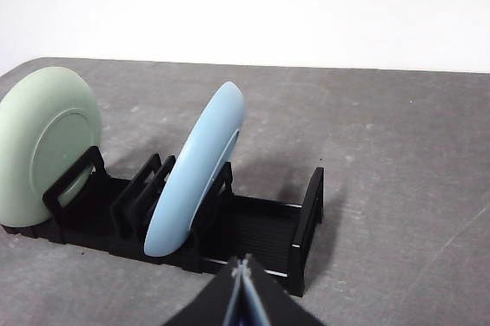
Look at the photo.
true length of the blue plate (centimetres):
17.7
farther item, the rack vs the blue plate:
rack
